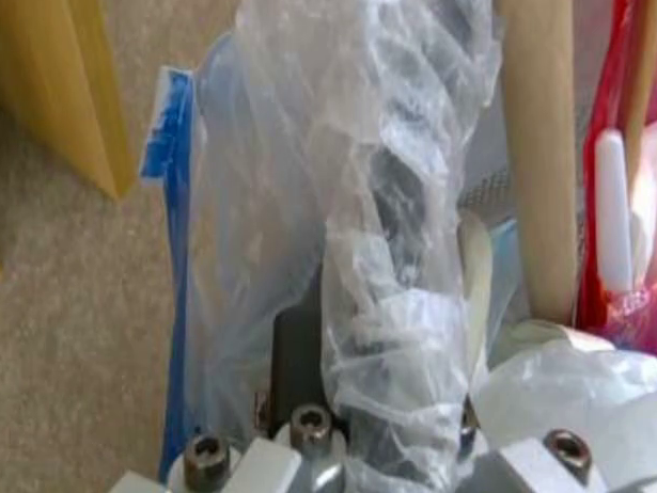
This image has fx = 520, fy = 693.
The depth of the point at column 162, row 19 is 543 mm.
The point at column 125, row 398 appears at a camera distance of 391 mm.
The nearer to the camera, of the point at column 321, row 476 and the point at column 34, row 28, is the point at column 321, row 476.
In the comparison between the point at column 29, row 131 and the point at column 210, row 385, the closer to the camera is the point at column 210, row 385.
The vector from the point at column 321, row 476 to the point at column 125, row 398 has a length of 343 mm.
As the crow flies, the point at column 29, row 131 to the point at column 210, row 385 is 403 mm.
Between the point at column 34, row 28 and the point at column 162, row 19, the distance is 198 mm.
